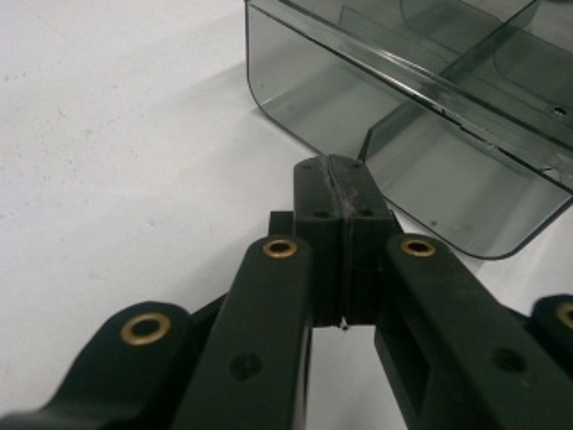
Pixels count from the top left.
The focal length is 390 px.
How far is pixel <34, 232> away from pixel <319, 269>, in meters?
0.094
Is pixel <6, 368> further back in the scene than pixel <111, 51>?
No
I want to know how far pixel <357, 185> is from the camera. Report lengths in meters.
0.099
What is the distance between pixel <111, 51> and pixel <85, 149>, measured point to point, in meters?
0.064
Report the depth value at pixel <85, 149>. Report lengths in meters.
0.146
